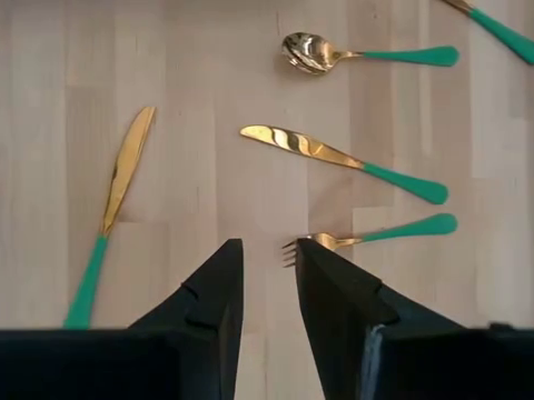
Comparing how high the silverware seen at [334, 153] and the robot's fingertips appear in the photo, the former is higher.
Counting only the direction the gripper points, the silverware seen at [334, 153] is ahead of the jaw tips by 0.268 m.
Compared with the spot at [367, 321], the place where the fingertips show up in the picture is higher.
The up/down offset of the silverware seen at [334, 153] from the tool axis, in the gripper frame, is 0.032 m down.
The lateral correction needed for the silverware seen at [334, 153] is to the right.
